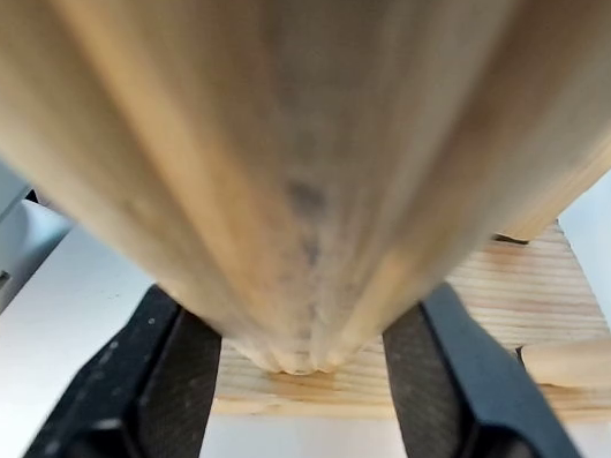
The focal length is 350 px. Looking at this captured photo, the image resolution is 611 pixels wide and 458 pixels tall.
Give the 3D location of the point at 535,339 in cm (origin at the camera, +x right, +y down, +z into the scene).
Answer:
(10.9, 5.3, 16.1)

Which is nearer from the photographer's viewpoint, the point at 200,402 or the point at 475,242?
the point at 475,242

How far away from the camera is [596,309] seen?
0.168m

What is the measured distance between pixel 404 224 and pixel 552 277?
179 mm

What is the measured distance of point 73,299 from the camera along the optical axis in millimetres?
187

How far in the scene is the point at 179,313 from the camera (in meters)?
0.067

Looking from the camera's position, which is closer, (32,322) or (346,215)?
(346,215)

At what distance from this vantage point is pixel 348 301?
2.42 inches

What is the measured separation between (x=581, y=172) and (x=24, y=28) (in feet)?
0.657

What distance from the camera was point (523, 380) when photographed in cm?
5.5

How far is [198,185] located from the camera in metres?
0.043

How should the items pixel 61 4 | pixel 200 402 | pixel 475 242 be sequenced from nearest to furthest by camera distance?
pixel 61 4 → pixel 475 242 → pixel 200 402

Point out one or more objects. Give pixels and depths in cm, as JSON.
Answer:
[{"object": "held leg", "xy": [300, 121], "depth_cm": 3.7}]

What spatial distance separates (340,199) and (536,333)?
16.8cm

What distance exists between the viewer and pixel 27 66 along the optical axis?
33 mm

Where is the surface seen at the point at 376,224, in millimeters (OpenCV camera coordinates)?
(10, -1, 47)

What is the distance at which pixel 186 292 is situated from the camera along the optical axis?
6.1cm
